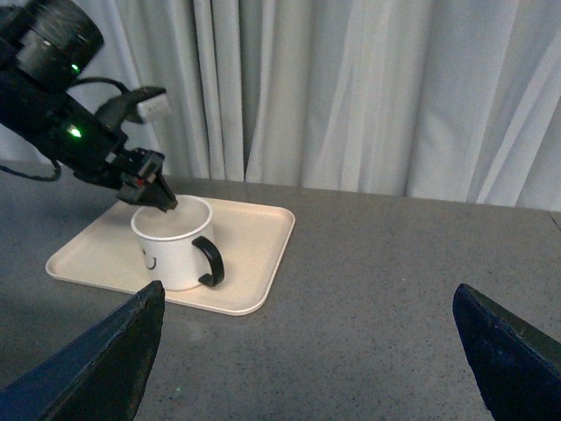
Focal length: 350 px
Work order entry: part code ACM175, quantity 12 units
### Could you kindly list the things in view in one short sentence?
In view are a white mug with a black handle, a cream tray, a dark grey tabletop, pale curtains, a black robotic arm and two dark blue gripper jaws.

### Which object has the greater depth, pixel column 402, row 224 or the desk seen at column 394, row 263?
Probably pixel column 402, row 224.

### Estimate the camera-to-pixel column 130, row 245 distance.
I'd estimate 20.3 inches.

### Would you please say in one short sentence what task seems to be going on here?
A black robotic arm seems to be placing a white mug on a tray or picking it up from there.

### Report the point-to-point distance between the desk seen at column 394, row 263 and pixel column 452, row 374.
Around 6.5 inches.

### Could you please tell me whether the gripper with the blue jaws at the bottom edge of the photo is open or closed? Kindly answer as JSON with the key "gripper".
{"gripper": "open"}

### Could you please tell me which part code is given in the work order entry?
ACM175

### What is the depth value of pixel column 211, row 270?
It's about 15.8 inches away.

